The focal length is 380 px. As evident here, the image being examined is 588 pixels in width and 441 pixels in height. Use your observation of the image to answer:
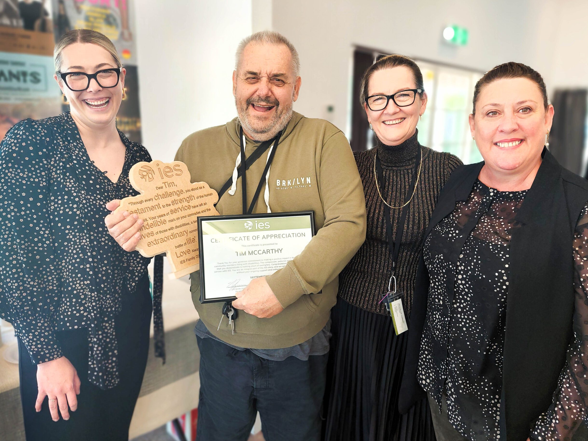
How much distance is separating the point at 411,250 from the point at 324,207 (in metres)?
0.41

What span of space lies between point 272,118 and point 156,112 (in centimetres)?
109

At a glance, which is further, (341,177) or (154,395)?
(154,395)

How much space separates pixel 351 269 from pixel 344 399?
1.85 feet

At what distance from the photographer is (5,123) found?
155cm

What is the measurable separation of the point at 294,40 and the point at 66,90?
2.00 meters

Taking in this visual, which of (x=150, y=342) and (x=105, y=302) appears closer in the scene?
(x=105, y=302)

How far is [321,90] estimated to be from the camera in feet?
10.1

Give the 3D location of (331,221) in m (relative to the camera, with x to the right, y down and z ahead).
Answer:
(0.12, 0.00, 1.22)

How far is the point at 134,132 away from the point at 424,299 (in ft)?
5.61

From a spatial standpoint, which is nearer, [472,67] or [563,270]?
[563,270]

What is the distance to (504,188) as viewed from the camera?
1156 mm

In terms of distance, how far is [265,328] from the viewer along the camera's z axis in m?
1.28

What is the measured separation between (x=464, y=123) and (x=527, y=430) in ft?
17.4

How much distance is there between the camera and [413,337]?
4.50ft

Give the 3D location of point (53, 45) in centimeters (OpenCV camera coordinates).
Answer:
(-110, -80, 173)

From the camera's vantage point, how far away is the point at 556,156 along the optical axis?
21.9 feet

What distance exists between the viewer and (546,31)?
6080 mm

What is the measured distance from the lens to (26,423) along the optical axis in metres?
1.22

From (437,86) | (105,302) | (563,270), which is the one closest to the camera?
(563,270)

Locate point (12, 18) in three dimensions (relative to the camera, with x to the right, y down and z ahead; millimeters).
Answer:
(-1242, -889, 1661)

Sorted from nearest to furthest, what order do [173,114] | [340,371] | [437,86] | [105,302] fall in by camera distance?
[105,302], [340,371], [173,114], [437,86]

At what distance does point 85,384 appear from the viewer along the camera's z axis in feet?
4.04
